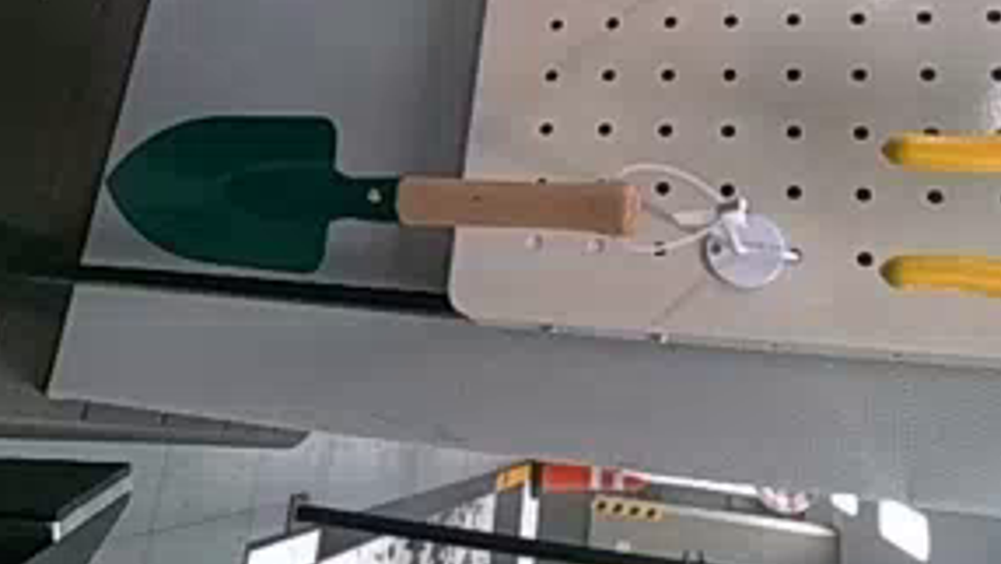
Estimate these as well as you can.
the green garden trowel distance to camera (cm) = 29.6
